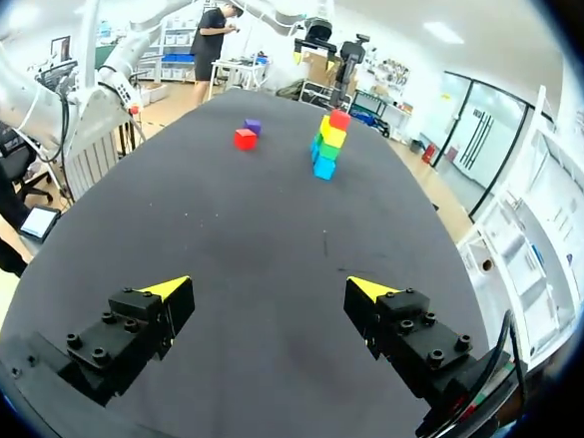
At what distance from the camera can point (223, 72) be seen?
10.024 ft

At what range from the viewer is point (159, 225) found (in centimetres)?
20.6

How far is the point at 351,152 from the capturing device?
1.711 feet

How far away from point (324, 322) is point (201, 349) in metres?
0.116

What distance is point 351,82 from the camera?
3069 mm

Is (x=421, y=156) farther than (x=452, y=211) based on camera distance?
Yes

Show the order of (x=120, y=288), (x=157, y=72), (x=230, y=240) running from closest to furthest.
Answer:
(x=120, y=288) → (x=230, y=240) → (x=157, y=72)

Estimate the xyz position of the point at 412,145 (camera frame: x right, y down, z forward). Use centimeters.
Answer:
(267.3, -156.1, 387.4)

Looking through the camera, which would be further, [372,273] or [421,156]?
[421,156]

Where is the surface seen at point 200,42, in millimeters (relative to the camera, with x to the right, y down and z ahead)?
(-954, -1893, 1503)

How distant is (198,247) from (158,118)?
2.848 m

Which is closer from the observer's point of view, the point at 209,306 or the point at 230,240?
the point at 209,306

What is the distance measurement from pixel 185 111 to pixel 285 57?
2354 millimetres

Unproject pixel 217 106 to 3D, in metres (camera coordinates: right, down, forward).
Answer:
(-0.215, -0.328, 0.524)

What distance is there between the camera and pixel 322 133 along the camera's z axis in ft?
1.268

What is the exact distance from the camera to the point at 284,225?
0.265 meters

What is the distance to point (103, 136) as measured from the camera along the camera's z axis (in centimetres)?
38.3

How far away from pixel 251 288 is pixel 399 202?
1.163 ft

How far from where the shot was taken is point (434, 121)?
3.538 m

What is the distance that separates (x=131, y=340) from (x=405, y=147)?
16.129ft

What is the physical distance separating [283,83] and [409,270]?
14.572 ft

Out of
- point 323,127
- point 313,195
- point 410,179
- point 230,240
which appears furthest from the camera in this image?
point 410,179

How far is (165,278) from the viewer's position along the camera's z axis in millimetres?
168
